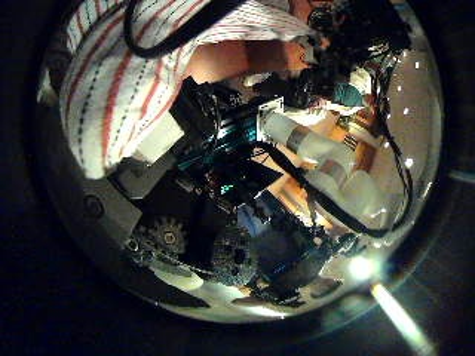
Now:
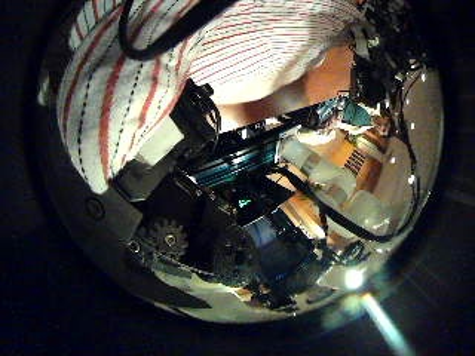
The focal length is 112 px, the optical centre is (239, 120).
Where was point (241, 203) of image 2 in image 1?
[224, 189]
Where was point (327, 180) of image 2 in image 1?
[319, 155]
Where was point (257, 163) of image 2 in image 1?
[236, 142]
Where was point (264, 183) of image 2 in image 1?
[247, 164]
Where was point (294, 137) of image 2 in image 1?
[276, 110]
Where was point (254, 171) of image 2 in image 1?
[233, 150]
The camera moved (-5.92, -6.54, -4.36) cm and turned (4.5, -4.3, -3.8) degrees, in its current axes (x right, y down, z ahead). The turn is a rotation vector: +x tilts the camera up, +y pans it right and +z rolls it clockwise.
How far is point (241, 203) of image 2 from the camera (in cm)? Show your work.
Same point in image 1: (224, 189)
Lens distortion: too large to triangulate
Depth ≈ 39.6 cm
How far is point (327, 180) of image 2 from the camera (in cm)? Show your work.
Same point in image 1: (319, 155)
Lens distortion: too large to triangulate
Depth ≈ 27.2 cm
